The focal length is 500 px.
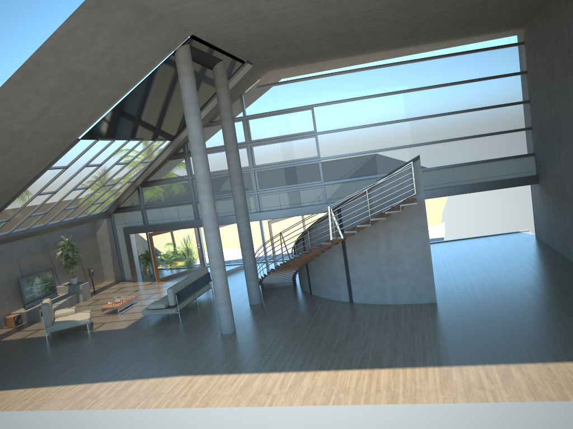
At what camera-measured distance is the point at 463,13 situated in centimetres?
1306

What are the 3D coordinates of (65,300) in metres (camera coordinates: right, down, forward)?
(-7.56, 2.96, 16.99)

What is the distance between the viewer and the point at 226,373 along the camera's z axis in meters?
9.76

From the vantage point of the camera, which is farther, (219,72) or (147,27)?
(219,72)

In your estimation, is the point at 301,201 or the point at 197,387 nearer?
the point at 197,387

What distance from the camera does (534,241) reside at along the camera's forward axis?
1714cm

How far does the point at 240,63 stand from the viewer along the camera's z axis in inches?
581

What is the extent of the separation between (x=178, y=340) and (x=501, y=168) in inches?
474

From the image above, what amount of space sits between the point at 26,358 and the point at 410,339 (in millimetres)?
9416

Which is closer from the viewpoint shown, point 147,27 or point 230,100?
point 147,27

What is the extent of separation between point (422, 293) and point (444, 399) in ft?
15.7

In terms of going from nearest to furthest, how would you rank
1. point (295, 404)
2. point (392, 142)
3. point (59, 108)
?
point (295, 404), point (59, 108), point (392, 142)

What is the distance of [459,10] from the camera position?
1276 centimetres

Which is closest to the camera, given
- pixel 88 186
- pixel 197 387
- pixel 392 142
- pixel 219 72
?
pixel 197 387

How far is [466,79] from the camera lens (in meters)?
16.8

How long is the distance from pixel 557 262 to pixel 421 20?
7760mm

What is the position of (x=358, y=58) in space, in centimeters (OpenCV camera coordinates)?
(251, -545, 1735)

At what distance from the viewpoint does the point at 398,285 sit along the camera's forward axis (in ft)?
40.5

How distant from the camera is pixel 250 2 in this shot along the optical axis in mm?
9747

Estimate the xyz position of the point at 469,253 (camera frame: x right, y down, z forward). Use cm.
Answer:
(618, 131, 1674)

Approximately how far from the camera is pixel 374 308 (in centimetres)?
1245

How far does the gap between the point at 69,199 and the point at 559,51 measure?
14836 millimetres

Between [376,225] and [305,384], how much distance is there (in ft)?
16.0
